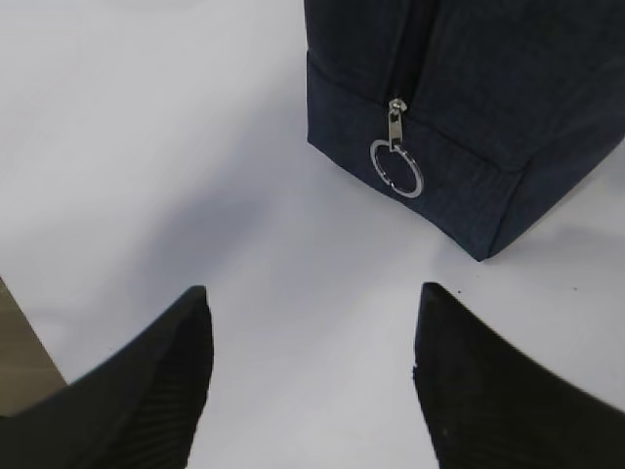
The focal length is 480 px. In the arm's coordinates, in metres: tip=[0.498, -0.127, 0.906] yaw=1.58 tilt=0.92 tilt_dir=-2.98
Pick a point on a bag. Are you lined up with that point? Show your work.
Bag: pixel (472, 109)
Where the gripper would land if it went straight down: (360, 391)
Offset right in the image: about 0.055 m
Offset up in the image: about 0.078 m
Image right, in the arm's axes = (cos(yaw), sin(yaw)) = (cos(1.58), sin(1.58)) = (-0.009, 1.000)
Image up, in the arm's axes = (-sin(yaw), cos(yaw)) = (-1.000, -0.009)
Move = offset right * image right + offset up * image up = 0.055 * (-0.009, 1.000) + 0.078 * (-1.000, -0.009) = (-0.078, 0.054) m
Goal = tip + move = (0.498, -0.127) + (-0.078, 0.054) = (0.420, -0.073) m
Length of the move = sqrt((-0.078)^2 + 0.054^2) = 0.095 m
Lined up (within 0.02 m)? 0.095 >= 0.02, so no
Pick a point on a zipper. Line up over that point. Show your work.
Zipper: pixel (404, 80)
Where the gripper would land if it went straight down: (360, 391)
Offset right in the image: about 0.033 m
Offset up in the image: about 0.096 m
Image right, in the arm's axes = (cos(yaw), sin(yaw)) = (cos(1.58), sin(1.58)) = (-0.009, 1.000)
Image up, in the arm's axes = (-sin(yaw), cos(yaw)) = (-1.000, -0.009)
Move = offset right * image right + offset up * image up = 0.033 * (-0.009, 1.000) + 0.096 * (-1.000, -0.009) = (-0.096, 0.032) m
Goal = tip + move = (0.498, -0.127) + (-0.096, 0.032) = (0.402, -0.095) m
Length of the move = sqrt((-0.096)^2 + 0.032^2) = 0.101 m
Already lined up (within 0.02 m)? 0.101 >= 0.02, so no
